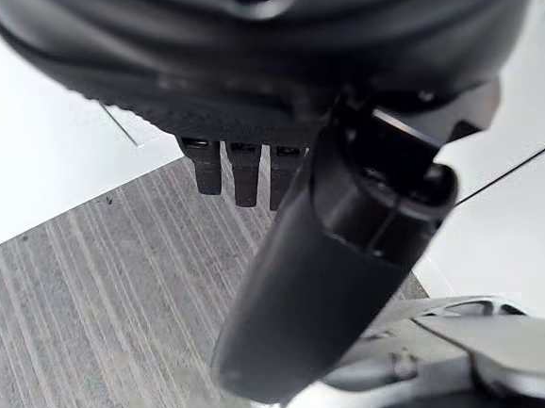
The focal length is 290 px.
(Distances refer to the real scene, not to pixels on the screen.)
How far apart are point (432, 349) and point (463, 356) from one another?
0.01 metres

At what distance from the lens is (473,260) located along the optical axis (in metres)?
0.45

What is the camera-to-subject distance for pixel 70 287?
76.3 centimetres

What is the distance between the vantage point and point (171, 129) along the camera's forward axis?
0.270ft

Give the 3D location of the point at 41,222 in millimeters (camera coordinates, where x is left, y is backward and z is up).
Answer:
(604, -797, -51)

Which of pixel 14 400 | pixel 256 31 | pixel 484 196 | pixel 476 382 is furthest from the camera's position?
pixel 14 400

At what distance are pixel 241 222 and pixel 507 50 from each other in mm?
749

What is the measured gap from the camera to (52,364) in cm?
70.9

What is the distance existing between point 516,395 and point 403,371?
33 mm

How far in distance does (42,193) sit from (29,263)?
0.23 metres

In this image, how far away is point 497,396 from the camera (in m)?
0.08

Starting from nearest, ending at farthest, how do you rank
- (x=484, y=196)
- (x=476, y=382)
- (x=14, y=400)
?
(x=476, y=382)
(x=484, y=196)
(x=14, y=400)

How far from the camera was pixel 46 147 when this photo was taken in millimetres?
590

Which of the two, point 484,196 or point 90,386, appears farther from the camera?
point 90,386

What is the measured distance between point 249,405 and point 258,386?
2.322ft

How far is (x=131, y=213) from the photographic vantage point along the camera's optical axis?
81.4 cm

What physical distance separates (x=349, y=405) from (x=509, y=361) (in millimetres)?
52

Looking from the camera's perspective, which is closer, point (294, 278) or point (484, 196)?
point (294, 278)

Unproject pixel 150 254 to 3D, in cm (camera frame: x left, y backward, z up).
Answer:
(32.0, -77.5, -13.5)

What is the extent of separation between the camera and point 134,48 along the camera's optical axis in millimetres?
50

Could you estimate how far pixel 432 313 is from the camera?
4.20 inches

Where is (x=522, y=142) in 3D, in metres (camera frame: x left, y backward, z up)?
(-0.260, -0.281, 0.064)

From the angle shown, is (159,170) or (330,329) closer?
(330,329)
